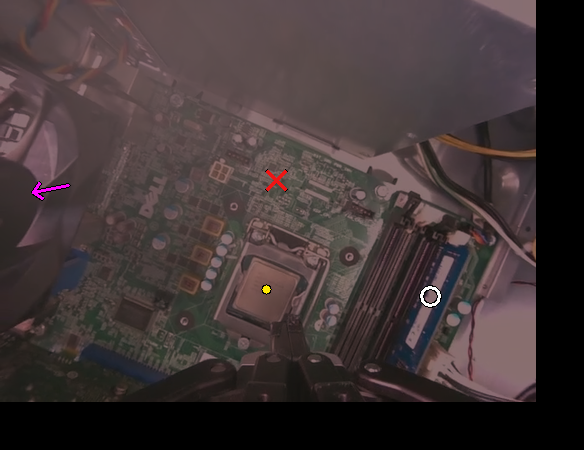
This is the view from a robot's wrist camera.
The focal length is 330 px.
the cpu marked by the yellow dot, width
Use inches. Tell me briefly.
It's about 1.2 in across.
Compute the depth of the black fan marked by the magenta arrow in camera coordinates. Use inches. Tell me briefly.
4.3 in, roughly.
